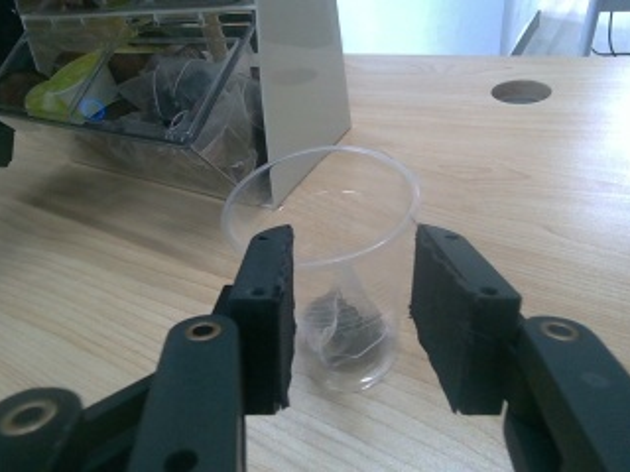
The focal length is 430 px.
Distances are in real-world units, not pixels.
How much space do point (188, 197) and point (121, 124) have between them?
72 millimetres

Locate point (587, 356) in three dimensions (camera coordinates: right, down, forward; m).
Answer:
(0.040, 0.018, 0.062)

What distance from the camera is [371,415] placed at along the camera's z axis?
0.19 meters

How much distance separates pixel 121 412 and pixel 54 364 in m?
0.22

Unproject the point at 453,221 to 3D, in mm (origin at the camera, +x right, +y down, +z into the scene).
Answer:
(88, -9, 270)

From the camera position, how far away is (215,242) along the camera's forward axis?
29.4 cm

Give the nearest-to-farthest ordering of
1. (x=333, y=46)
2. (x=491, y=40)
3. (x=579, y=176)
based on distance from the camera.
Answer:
(x=579, y=176) < (x=333, y=46) < (x=491, y=40)

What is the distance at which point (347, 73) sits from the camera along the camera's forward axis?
0.48 meters

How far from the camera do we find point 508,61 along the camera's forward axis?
43.3 centimetres

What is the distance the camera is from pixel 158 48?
1.116ft

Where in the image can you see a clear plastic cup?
(335, 209)

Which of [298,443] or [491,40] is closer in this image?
[298,443]

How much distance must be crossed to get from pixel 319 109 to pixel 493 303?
285 millimetres

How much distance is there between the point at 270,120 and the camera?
11.09 inches

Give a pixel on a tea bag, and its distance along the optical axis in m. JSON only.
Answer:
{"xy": [341, 325], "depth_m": 0.163}

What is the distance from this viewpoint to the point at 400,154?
0.34m

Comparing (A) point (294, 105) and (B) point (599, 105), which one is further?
(B) point (599, 105)

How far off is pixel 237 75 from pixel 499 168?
19.0 cm

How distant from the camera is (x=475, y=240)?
253mm
